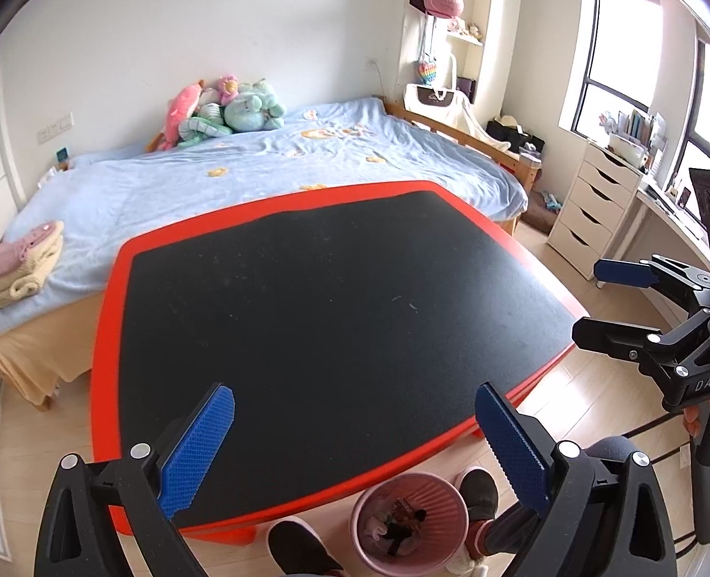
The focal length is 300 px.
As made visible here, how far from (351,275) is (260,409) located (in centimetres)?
22.4

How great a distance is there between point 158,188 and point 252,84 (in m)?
0.81

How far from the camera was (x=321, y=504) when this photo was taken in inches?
8.72

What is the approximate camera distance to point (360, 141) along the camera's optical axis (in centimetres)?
112.7

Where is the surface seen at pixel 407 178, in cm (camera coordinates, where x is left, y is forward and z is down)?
(-15.5, 82.9, -32.7)

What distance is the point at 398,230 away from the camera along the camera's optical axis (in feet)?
1.69

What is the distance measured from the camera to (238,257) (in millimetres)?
433

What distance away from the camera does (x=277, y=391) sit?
0.934ft

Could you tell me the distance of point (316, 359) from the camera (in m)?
0.32

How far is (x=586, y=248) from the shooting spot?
4.067ft

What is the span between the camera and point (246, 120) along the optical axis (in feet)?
3.73

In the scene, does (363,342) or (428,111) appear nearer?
(363,342)

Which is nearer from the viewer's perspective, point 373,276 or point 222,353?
point 222,353

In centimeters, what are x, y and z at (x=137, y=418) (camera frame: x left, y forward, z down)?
(23.6, 23.6, 13.6)

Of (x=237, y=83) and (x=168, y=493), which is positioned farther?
(x=237, y=83)

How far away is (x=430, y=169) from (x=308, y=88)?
997mm

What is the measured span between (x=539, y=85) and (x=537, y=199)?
3.028 ft

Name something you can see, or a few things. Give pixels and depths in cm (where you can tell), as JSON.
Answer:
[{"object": "pink ribbed wastebasket", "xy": [411, 529], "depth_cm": 50.1}, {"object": "bright window", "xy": [617, 56]}, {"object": "pale wood floor", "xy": [569, 380], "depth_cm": 83.2}, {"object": "low tabletop", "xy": [109, 346], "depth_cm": 29.3}]
